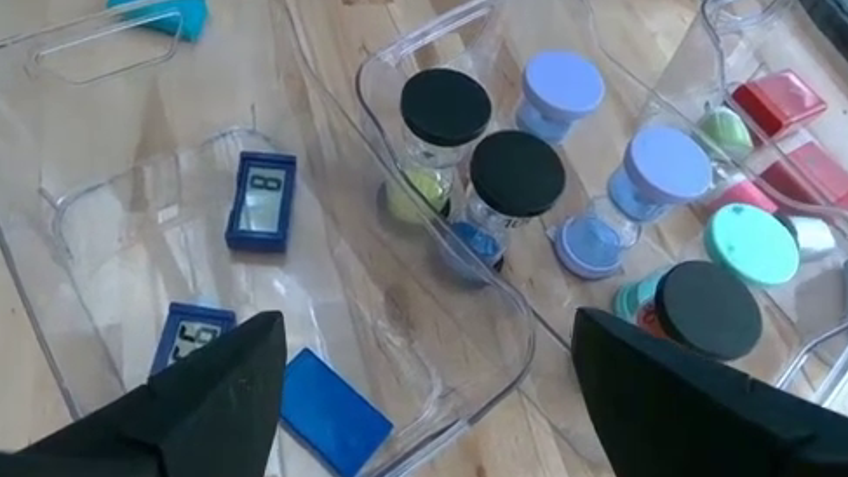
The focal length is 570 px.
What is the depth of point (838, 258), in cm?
38.8
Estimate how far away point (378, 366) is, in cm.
31.7
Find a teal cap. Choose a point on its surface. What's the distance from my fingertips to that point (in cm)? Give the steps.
Where the fingertips would meet: at (441, 331), depth ~ 10.9 cm
Teal cap: at (749, 241), depth ~ 26.8 cm
Forward = object depth - fingertip depth = 26.8 - 10.9 = 15.9 cm
Right of the fingertips ~ 16.3 cm
Down from the fingertips ~ -1.5 cm
Straight-line distance = sqrt(forward**2 + right**2 + down**2) = sqrt(15.9**2 + 16.3**2 + (-1.5)**2) = 22.8 cm
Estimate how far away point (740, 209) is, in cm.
27.7
